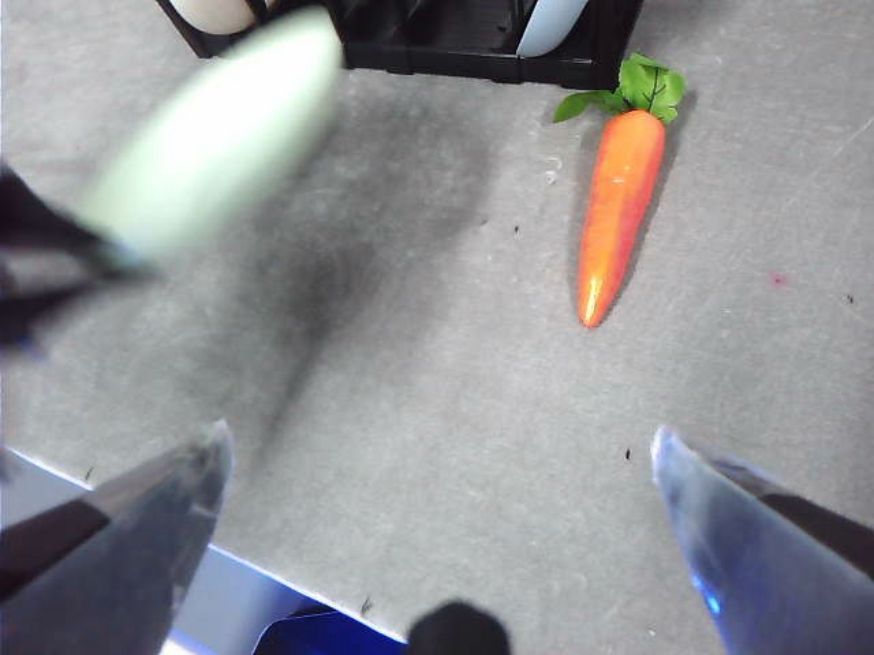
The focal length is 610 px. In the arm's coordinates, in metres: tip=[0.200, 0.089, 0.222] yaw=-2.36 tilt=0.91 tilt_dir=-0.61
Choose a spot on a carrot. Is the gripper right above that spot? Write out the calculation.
Carrot: at (617, 205)
Going straight down, the gripper lands at: (535, 580)
Error right in the picture ≈ 0.064 m
Error up in the picture ≈ 0.200 m
Picture right, in the arm's axes = (cos(yaw), sin(yaw)) = (cos(-2.36), sin(-2.36)) = (-0.710, -0.704)
Picture up, in the arm's axes = (-sin(yaw), cos(yaw)) = (0.704, -0.710)
Move = error right × picture right + error up × picture up = 0.064 × (-0.710, -0.704) + 0.200 × (0.704, -0.710) = (0.095, -0.187) m
Goal = tip + move = (0.200, 0.089) + (0.095, -0.187) = (0.295, -0.098) m
Distance to move = √(0.095² + (-0.187)²) = 0.210 m
Lined up (within 0.02 m)? 0.210 ≥ 0.02, so no
